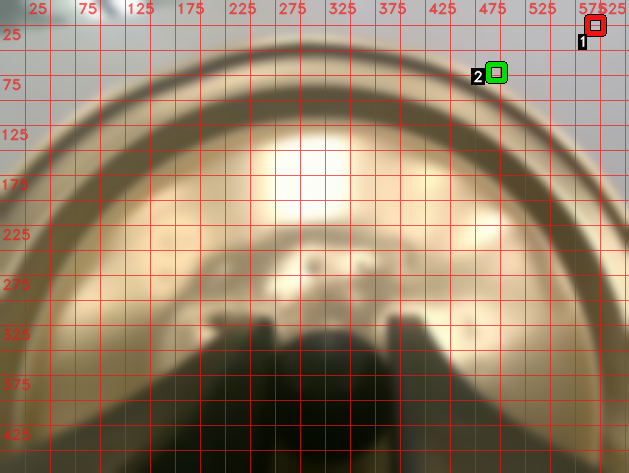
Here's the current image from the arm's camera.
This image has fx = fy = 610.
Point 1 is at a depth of 16.2 inches.
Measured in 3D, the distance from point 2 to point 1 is 3.4 inches.
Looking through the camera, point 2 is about 16.1 inches away.
